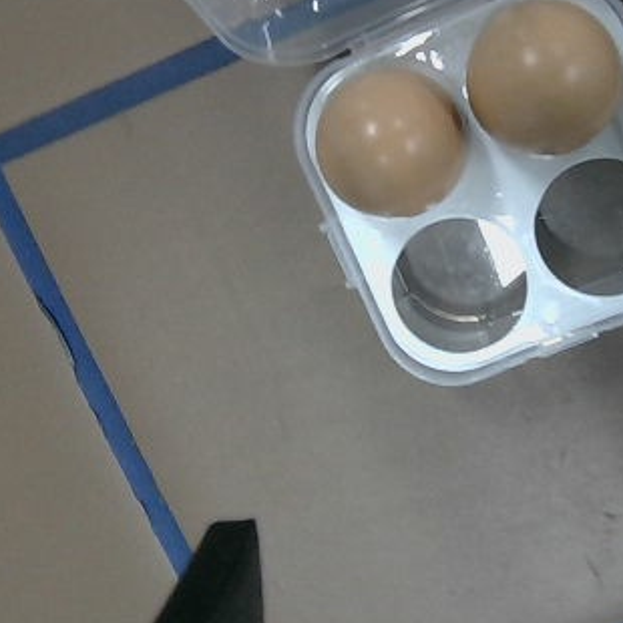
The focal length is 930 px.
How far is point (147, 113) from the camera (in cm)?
30.5
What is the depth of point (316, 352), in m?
0.318
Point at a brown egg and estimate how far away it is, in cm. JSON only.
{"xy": [547, 71], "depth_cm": 23.4}
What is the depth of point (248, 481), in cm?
33.1
